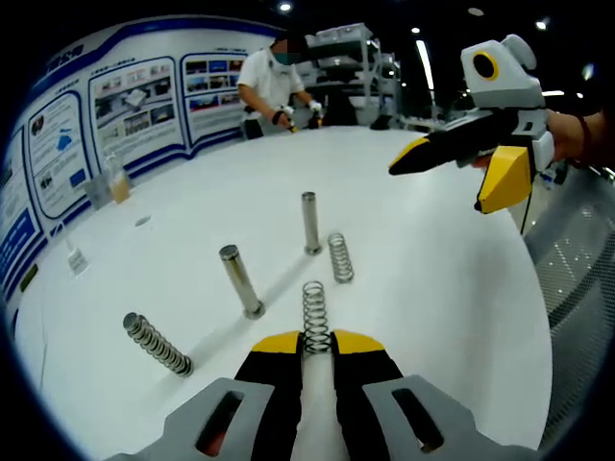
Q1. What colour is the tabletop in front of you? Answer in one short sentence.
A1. The tabletop is white.

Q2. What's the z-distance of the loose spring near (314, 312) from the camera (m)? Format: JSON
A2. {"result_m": 0.138}

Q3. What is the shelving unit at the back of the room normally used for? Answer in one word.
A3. Storage

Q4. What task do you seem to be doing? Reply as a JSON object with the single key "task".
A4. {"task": "assembling springs onto metal pins"}

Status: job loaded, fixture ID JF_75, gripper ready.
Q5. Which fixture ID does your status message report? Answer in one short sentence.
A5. The fixture ID is JF_75.

